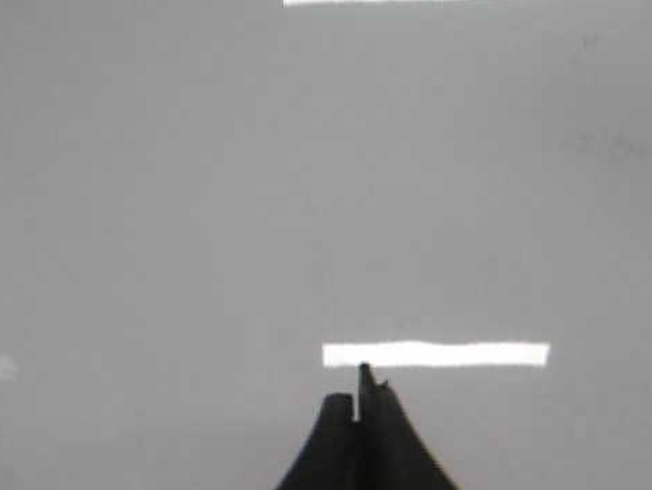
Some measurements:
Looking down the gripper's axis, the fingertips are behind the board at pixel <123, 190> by 25.4 cm.
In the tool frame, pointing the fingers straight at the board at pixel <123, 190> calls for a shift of 12.7 cm left and 2.3 cm down.
